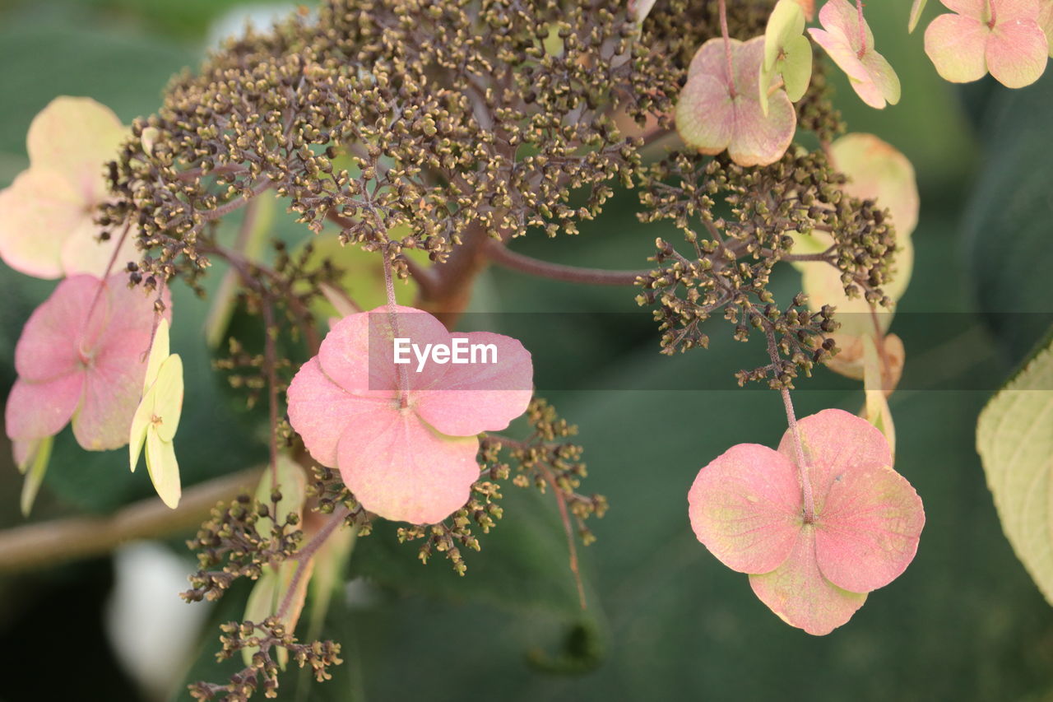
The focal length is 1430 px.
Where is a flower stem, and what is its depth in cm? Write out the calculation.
Location: (558, 267)
Edges: (487, 255), (647, 274)
Apparent span = √((647 − 487)² + (274 − 255)²) = 161 px
Real span ≈ 2.5 cm
Distance = focal length × real span / apparent span = 1430 × 2.5 / 161 = 22.2 cm
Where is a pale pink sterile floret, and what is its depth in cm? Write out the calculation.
Location: (405, 411)
Edges: (289, 413), (526, 407)
Apparent span = √((526 − 289)² + (413 − 407)²) = 237 px
Real span ≈ 2.9 cm
Distance = focal length × real span / apparent span = 1430 × 2.9 / 237 = 17.5 cm
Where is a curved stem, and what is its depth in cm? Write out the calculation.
Location: (793, 434)
Edges: (763, 318), (812, 522)
Apparent span = √((812 − 763)² + (522 − 318)²) = 210 px
Real span ≈ 2.6 cm
Distance = focal length × real span / apparent span = 1430 × 2.6 / 210 = 17.7 cm
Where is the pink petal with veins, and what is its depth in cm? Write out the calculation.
Location: (406, 467)
Edges: (339, 445), (470, 487)
Apparent span = √((470 − 339)² + (487 − 445)²) = 138 px
Real span ≈ 1.6 cm
Distance = focal length × real span / apparent span = 1430 × 1.6 / 138 = 16.6 cm
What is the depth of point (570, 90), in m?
0.195
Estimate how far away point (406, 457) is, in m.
0.170
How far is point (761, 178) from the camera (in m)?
0.194
